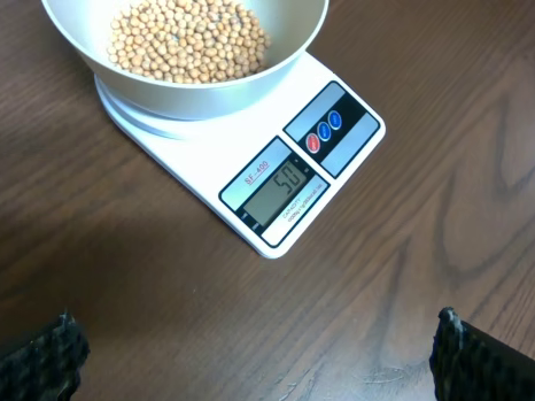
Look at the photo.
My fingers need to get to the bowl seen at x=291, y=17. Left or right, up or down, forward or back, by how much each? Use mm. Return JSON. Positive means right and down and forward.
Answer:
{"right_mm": 20, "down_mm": -76, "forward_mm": 217}
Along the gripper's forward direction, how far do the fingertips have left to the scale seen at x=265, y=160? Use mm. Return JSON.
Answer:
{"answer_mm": 190}
